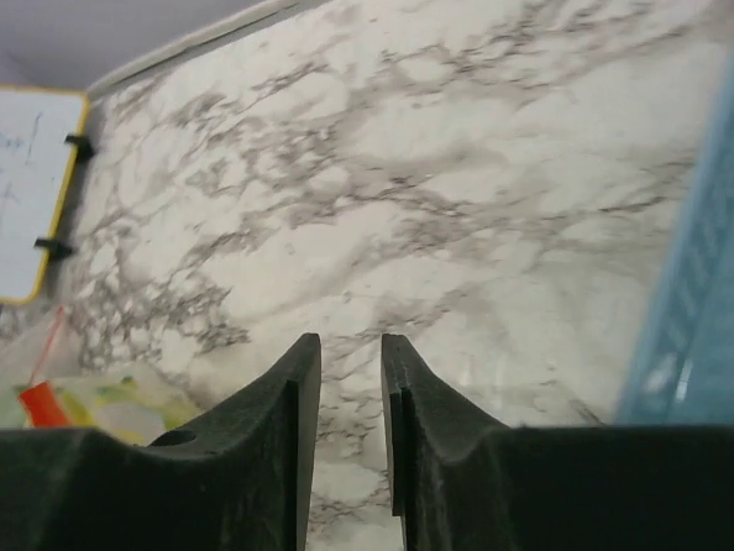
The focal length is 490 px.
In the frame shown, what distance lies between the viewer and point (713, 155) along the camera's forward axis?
7.02 inches

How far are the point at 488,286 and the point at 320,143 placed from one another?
8.01 inches

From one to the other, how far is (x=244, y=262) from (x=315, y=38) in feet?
0.728

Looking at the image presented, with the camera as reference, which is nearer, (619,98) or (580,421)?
(580,421)

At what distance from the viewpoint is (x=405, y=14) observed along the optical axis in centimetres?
39.9

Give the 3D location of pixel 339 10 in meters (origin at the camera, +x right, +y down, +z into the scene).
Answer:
(-0.026, -0.245, 0.451)

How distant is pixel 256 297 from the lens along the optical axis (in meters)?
0.414

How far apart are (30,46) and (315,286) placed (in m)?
0.636

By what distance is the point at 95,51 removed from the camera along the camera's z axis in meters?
0.679

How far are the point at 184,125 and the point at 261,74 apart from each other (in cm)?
12.1

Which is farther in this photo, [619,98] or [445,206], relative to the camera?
[445,206]

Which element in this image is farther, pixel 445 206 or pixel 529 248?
pixel 445 206

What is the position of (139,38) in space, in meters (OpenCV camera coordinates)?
(-0.298, -0.310, 0.638)

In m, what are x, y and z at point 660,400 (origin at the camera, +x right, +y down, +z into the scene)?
(0.140, 0.060, 0.228)

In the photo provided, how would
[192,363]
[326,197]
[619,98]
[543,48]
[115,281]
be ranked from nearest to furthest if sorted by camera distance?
[619,98] → [543,48] → [326,197] → [192,363] → [115,281]

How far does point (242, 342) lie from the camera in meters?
0.409

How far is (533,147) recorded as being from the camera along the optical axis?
30.5 cm

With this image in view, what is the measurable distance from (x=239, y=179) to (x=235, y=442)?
0.430 metres

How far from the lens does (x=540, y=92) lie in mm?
312

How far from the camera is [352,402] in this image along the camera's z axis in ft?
1.092

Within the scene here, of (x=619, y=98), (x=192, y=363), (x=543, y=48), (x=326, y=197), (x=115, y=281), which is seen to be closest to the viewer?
(x=619, y=98)

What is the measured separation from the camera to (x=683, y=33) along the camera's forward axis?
270 millimetres

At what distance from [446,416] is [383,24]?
1.333 feet
